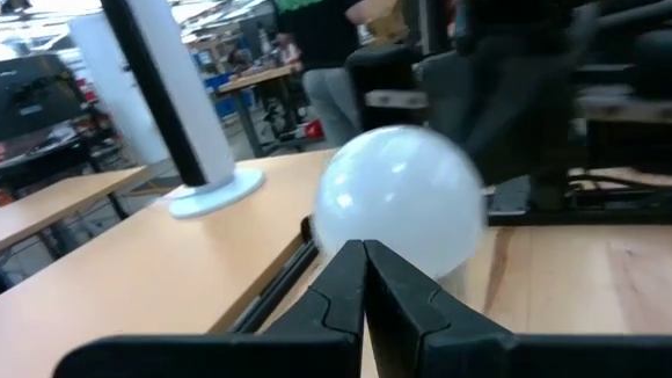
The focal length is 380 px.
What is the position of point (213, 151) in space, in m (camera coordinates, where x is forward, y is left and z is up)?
(1.002, 0.328, 0.101)

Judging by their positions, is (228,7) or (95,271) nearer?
(95,271)

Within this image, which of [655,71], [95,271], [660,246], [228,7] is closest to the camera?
[655,71]

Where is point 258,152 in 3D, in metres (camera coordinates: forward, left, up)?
(3.106, 0.640, 0.302)

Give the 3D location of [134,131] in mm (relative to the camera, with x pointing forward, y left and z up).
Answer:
(4472, 2429, 693)

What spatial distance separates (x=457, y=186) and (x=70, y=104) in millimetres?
2700

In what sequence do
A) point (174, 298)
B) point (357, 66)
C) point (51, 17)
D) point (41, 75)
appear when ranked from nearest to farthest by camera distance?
point (357, 66), point (174, 298), point (41, 75), point (51, 17)

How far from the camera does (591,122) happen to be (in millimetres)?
186

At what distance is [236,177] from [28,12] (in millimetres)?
4274

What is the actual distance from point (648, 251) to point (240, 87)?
2827 millimetres

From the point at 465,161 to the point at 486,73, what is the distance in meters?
0.079

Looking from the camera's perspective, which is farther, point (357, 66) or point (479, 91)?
point (357, 66)

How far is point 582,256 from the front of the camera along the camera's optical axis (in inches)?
18.60

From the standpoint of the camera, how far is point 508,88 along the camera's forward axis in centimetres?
17.7

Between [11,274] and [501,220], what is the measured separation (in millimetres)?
2177

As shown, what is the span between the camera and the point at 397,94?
0.768 feet

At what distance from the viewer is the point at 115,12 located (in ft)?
2.437

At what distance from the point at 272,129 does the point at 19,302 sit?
2643 millimetres

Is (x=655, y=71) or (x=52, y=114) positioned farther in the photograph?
(x=52, y=114)

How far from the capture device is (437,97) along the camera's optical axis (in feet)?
0.647

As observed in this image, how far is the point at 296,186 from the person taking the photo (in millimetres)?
1001

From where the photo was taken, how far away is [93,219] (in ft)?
9.717

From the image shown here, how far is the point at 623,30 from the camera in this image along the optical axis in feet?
2.345
